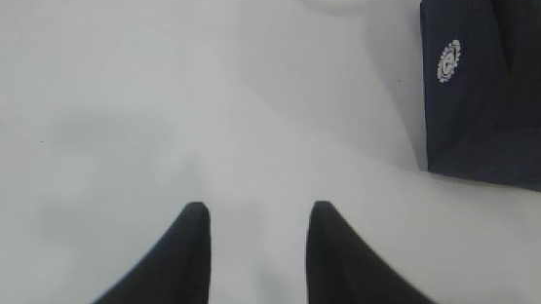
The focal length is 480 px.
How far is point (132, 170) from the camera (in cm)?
41.3
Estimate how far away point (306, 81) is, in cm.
46.2
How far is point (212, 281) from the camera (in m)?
0.352
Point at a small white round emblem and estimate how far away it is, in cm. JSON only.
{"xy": [448, 60], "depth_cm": 37.2}
